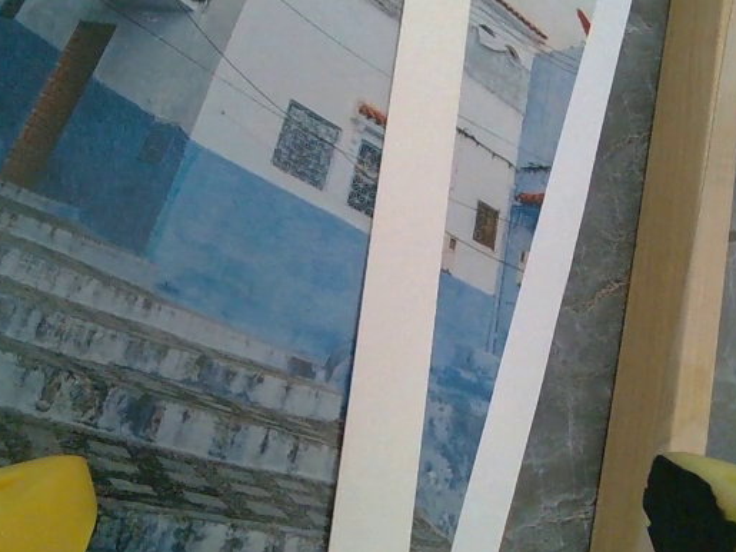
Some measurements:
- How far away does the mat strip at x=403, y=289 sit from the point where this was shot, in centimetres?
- 16.8 centimetres.
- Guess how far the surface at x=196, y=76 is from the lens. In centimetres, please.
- 14.5 centimetres.
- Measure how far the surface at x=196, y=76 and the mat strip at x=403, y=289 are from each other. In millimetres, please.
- 82 millimetres.
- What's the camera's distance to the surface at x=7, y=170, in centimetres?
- 12.4 centimetres.
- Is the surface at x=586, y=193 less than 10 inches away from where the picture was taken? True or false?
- True.
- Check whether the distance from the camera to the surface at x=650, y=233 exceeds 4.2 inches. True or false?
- True.
